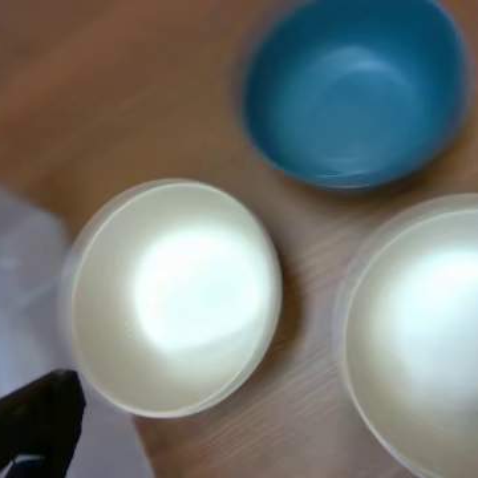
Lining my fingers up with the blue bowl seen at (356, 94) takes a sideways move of 6.3 cm right.
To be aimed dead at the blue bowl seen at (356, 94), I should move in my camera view up.
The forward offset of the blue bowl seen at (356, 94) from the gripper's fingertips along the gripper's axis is 31.7 cm.
